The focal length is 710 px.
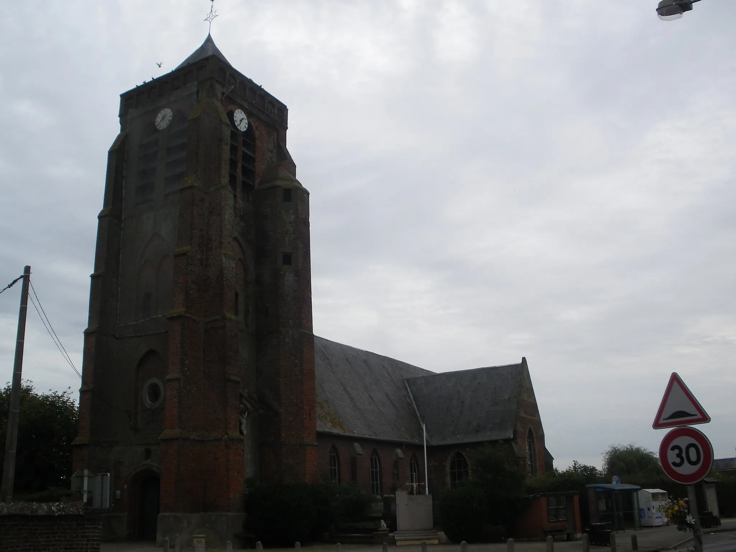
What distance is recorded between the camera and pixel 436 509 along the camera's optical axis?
108 feet

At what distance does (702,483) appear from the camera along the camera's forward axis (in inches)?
1414

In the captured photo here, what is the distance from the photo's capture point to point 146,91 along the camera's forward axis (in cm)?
3597

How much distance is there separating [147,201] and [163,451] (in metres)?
12.2

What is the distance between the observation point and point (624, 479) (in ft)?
165

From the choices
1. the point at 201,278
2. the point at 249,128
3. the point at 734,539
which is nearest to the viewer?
the point at 734,539

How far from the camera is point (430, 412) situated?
153 feet

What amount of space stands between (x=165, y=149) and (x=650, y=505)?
30.5 m

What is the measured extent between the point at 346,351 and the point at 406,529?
1648 cm

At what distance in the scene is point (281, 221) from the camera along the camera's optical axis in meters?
34.6

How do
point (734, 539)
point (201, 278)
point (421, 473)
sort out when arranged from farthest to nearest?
point (421, 473)
point (201, 278)
point (734, 539)

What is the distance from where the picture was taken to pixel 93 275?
108 feet

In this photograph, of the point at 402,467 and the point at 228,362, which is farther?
the point at 402,467

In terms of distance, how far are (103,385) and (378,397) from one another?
17610mm

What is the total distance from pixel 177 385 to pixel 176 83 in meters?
15.5

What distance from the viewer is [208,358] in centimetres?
2966

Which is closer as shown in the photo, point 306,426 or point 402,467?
point 306,426

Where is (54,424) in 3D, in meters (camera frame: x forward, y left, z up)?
(39.22, 17.20, -8.15)

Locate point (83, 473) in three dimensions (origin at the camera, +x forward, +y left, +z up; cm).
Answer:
(2942, 1172, -813)

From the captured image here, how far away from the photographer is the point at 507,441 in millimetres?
41250

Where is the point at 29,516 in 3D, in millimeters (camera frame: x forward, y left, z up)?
(10922, 5175, -3681)

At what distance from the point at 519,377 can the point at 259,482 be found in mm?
19423

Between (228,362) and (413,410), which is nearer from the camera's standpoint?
(228,362)
